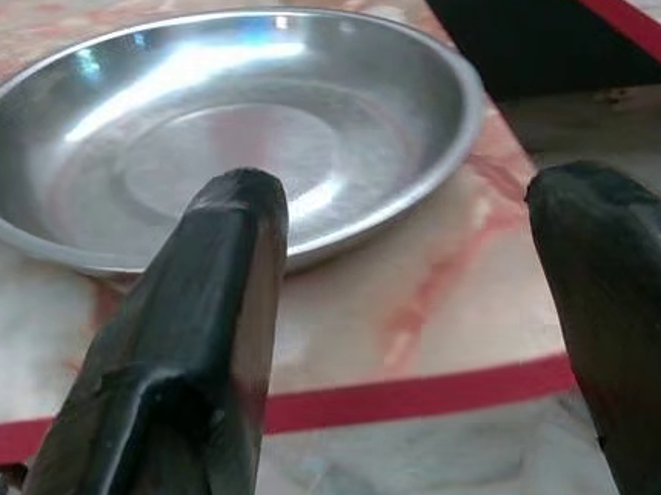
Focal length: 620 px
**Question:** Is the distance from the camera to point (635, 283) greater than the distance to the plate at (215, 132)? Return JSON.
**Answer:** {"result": false}

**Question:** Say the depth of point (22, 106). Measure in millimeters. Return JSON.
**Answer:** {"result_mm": 245}

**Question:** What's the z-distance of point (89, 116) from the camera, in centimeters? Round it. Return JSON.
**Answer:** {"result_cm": 26}

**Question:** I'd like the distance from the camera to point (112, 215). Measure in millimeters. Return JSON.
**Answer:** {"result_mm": 214}

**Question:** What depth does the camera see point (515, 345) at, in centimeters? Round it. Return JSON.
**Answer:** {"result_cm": 17}

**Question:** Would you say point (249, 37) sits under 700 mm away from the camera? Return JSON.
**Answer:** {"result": true}

